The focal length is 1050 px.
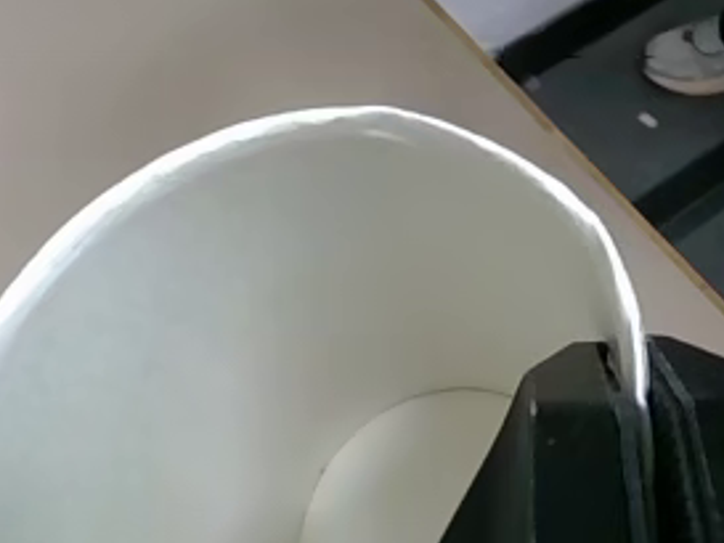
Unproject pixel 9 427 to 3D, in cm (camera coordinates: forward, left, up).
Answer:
(10.6, 3.3, -1.5)

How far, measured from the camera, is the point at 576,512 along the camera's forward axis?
0.065m

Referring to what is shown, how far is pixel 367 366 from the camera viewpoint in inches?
5.55

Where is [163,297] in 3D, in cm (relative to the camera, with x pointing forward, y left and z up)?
(11.6, 2.1, -0.3)

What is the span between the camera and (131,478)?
122 millimetres

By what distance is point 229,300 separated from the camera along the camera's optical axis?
0.402 ft

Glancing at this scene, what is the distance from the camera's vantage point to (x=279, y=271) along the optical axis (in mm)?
123

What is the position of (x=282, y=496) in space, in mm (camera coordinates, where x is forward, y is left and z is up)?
(144, 10, -31)

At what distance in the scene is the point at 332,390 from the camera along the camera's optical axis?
14.2cm

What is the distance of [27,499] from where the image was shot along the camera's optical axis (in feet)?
0.356

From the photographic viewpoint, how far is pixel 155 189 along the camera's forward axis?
10.4 cm

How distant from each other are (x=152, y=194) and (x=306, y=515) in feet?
0.201

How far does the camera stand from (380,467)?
147 mm
